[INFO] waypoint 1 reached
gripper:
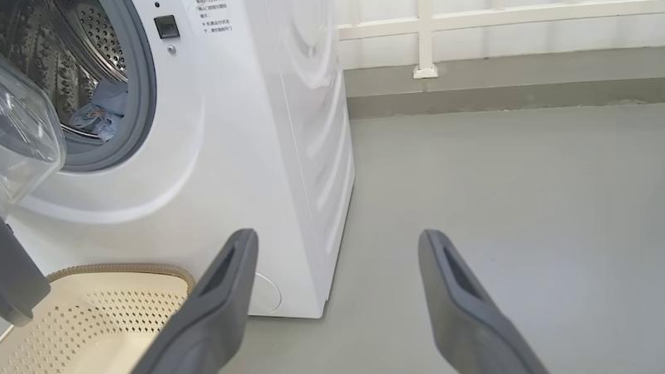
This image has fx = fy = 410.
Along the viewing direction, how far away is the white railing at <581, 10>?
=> 1047 mm
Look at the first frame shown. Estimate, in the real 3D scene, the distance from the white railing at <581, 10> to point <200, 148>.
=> 1087 mm
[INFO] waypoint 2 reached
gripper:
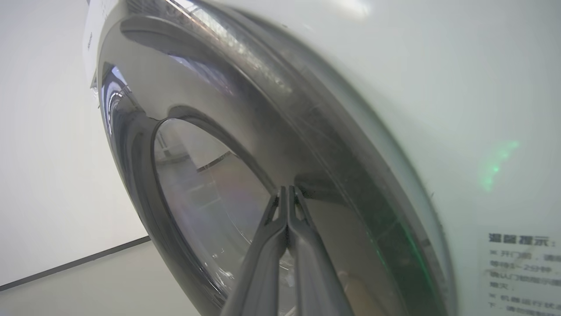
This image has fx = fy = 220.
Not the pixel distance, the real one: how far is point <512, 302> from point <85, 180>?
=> 1659 mm
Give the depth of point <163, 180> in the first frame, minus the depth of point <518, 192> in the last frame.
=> 446 mm
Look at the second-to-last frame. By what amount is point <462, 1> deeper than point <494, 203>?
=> 307 mm
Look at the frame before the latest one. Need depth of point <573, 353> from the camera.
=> 523 mm
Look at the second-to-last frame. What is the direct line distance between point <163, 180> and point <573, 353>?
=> 572 mm
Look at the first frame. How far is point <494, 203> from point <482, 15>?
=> 570 mm
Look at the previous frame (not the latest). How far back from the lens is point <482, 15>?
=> 1076 mm
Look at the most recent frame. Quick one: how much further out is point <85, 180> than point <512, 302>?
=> 1122 mm
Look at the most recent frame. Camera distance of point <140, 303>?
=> 854 mm
